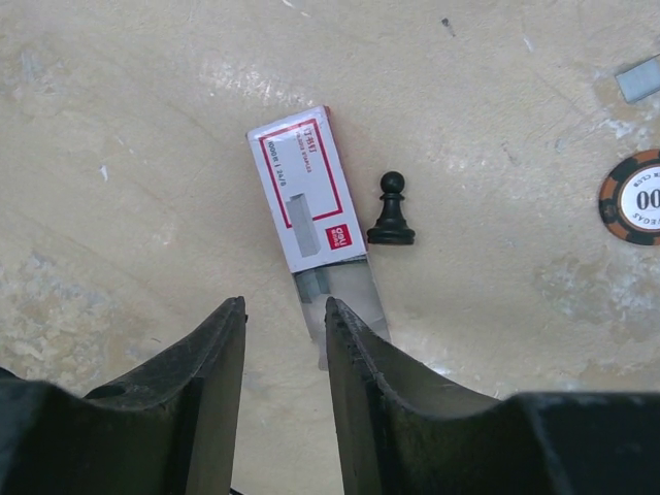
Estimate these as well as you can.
> Does the black pawn appear on the left or right relative to the tool tip?
1: right 2: left
1
> How much further along its pointing direction must the tool tip go to reach the level of the black pawn?
1: 2 cm 2: 6 cm 3: 1 cm 4: 3 cm
2
